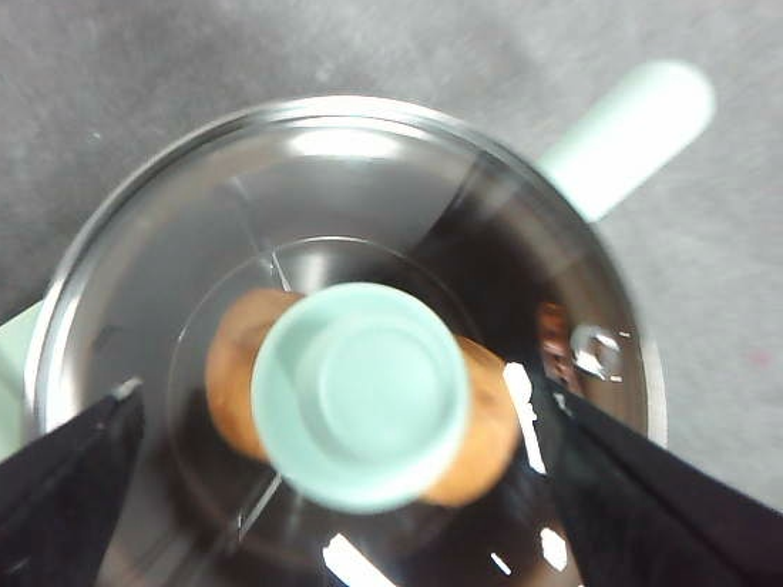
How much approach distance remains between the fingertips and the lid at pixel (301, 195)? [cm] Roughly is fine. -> 9 cm
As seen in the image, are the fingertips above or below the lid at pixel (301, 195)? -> Below
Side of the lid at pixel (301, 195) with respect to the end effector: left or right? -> Left
